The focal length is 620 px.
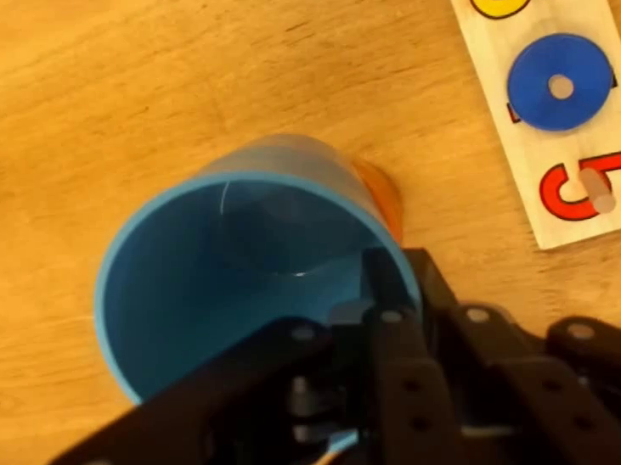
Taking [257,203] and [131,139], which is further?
[131,139]

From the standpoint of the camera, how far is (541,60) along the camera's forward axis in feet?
0.813

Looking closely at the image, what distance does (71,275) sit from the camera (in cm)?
37.2

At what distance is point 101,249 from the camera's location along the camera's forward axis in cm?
36.0

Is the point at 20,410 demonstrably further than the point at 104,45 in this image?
Yes

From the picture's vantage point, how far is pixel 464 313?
0.132 m

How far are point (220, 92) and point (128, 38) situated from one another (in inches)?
2.27

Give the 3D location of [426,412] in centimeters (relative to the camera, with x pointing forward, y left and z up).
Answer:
(9.2, -1.7, -2.6)

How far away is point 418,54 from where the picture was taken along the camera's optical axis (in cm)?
28.1

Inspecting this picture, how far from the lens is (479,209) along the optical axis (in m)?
0.292

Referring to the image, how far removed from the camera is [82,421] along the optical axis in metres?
0.400

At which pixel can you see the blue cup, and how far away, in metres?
(248,263), 0.236 metres

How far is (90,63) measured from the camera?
330 mm

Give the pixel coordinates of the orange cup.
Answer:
[387, 197]

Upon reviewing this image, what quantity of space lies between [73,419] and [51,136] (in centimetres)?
18.4

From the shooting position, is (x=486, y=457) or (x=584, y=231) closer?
(x=486, y=457)

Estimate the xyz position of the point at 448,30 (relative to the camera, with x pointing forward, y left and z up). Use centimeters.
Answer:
(27.5, -6.1, 8.9)

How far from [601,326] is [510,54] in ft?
0.544

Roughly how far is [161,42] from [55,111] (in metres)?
0.079
